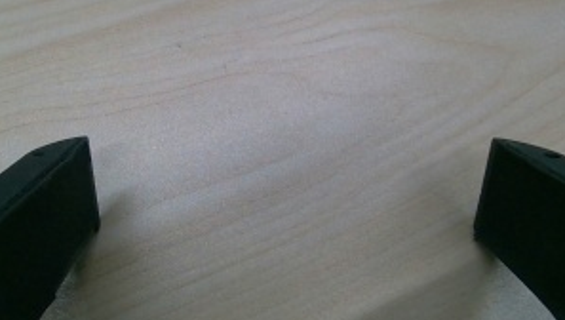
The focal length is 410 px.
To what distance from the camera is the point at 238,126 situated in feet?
0.36

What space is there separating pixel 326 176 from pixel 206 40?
54 mm

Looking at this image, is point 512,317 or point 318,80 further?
point 318,80

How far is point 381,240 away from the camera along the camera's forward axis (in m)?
0.10

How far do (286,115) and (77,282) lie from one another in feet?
0.22

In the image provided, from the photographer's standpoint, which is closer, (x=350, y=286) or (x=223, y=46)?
(x=350, y=286)

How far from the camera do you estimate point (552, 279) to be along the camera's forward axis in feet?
0.25

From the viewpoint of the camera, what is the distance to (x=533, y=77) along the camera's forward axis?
125 millimetres

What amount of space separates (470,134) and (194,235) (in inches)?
3.07

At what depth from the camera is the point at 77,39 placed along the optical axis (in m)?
0.12

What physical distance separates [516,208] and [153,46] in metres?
0.10

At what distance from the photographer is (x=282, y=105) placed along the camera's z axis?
11.5 cm

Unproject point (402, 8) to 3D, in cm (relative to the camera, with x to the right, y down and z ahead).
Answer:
(3.8, -4.8, 13.2)

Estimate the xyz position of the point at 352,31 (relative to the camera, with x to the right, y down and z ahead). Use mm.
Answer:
(21, -39, 126)

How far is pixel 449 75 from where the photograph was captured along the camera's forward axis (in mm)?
123

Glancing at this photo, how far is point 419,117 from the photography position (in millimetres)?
117

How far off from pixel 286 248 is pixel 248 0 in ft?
0.26

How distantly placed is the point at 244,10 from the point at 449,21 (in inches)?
2.53

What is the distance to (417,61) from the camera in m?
0.12

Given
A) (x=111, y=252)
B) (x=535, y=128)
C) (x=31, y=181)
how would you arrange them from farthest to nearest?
(x=535, y=128) > (x=111, y=252) > (x=31, y=181)

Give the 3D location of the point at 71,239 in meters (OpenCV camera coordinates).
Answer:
(-0.041, 0.015, 0.078)

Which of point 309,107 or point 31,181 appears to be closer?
point 31,181

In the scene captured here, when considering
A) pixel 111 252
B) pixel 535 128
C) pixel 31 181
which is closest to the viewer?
pixel 31 181
